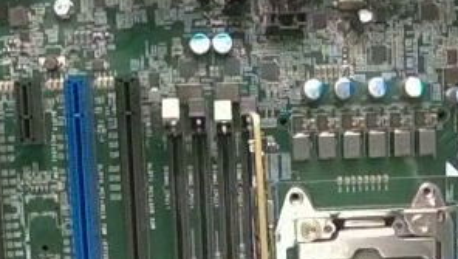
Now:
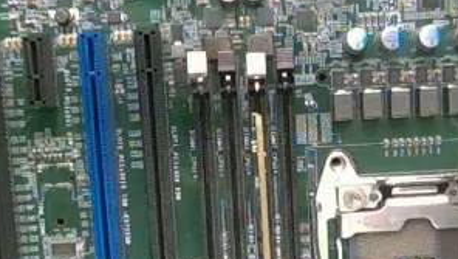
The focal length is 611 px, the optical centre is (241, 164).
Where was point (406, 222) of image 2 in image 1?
[356, 252]
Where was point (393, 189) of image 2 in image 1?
[346, 222]
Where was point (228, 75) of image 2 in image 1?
[198, 119]
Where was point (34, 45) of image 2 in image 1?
[25, 89]
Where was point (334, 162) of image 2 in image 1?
[293, 197]
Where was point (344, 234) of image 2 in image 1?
out of view
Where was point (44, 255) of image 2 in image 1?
out of view
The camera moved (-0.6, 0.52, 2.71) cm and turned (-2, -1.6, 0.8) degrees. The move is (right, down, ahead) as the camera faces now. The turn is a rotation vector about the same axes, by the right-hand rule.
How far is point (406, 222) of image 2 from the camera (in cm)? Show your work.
Match in image 1: (356, 252)
Lens distortion: small
Corrected for the turn = (356, 252) rotated by (2, 1.6, -0.8) degrees = (374, 229)
Disparity in x = 374 - 406 = -32 px
Pixels from centre = 374 - 241 = 133 px
Depth = (focal length * move right - pixels from centre * move ahead) / disparity = (611 * (-0.6) - 133 * 2.71) / (-32) = (-366.6 - 360.43) / (-32) = -727.03 / (-32) = 22.7 cm
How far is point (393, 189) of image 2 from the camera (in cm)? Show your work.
Match in image 1: (346, 222)
Lens distortion: small
Corrected for the turn = (346, 222) rotated by (2, 1.6, -0.8) degrees = (364, 199)
Disparity in x = 364 - 393 = -29 px
Pixels from centre = 364 - 241 = 123 px
Depth = (focal length * move right - pixels from centre * move ahead) / disparity = (611 * (-0.6) - 123 * 2.71) / (-29) = (-366.6 - 333.33) / (-29) = -699.93 / (-29) = 24.1 cm
